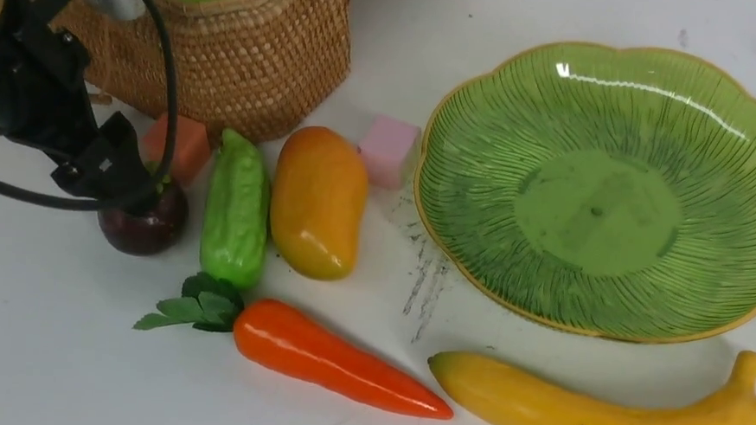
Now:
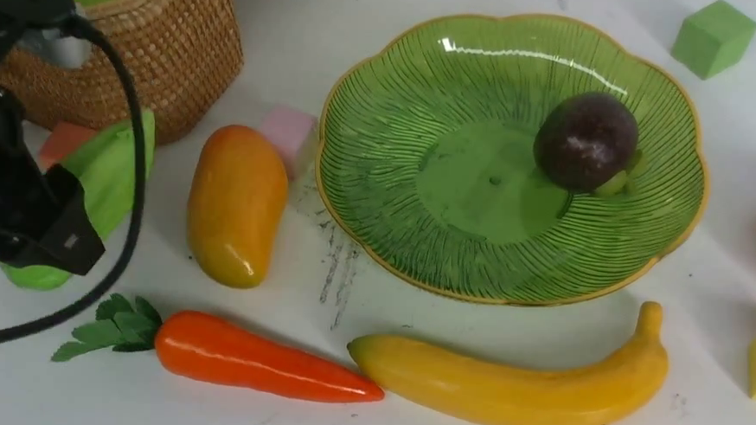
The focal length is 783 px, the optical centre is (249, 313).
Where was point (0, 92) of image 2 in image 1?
moved
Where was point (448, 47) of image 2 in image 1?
[561, 72]
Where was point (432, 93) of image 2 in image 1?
[540, 117]
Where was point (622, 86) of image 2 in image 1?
[739, 129]
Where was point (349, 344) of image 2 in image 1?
[430, 359]
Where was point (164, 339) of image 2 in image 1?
[243, 324]
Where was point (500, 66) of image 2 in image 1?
[613, 97]
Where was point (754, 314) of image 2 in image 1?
out of view
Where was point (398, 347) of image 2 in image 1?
[481, 366]
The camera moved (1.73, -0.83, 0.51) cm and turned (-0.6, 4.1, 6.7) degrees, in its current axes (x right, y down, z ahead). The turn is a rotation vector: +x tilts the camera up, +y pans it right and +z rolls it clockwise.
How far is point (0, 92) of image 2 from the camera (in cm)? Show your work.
Match in image 1: it moved, so can't triangulate
Depth by eye ≈ 37.2 cm
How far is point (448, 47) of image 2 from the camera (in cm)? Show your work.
Match in image 1: (561, 72)
Lens distortion: small
Without the rotation = (561, 72) rotated by (0.6, -4.1, -6.7) degrees = (469, 38)
Disparity in x = 469 - 448 = 21 px
Pixels from centre = 469 - 249 = 220 px
Depth = (focal length * move right - pixels from centre * move ahead) / disparity = (783 * 1.73 - 220 * 0.51) / 21 = (1354.59 - 112.2) / 21 = 1242.39 / 21 = 59.2 cm
